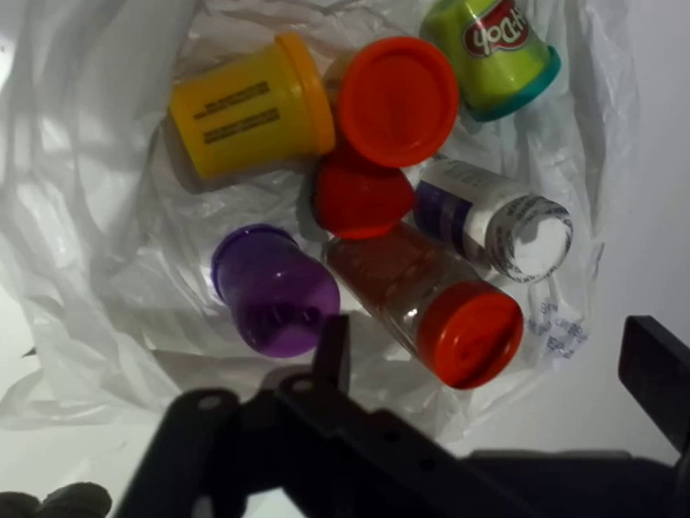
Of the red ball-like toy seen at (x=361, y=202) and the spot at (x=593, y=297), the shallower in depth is the red ball-like toy seen at (x=361, y=202).
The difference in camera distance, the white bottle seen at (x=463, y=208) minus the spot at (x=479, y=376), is 0.05m.
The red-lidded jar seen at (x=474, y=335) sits 0.20m from the camera.
